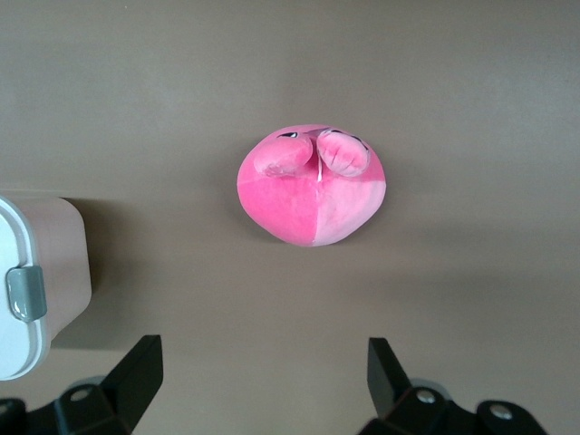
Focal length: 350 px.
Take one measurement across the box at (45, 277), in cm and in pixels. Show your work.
True span ~ 20.8 cm
Edges: (45, 198), (45, 356)
Span in pixels = 356 - 198 = 158 px
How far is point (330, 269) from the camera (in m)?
0.54
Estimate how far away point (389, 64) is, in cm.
48.1
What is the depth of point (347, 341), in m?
0.56
